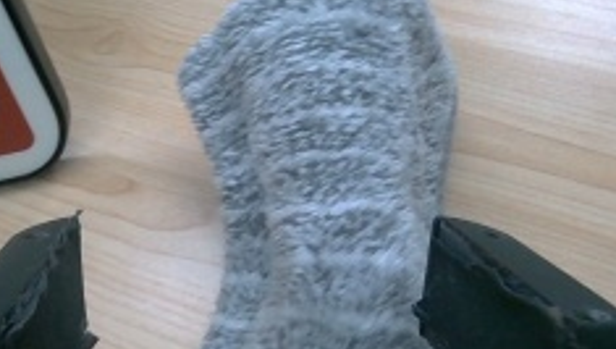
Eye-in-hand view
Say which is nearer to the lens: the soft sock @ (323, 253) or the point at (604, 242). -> soft sock @ (323, 253)
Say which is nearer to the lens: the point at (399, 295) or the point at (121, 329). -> point at (399, 295)
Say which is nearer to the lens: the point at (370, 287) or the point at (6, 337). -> point at (6, 337)
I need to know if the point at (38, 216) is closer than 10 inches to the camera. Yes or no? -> Yes.
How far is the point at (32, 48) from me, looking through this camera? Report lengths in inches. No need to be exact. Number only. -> 7
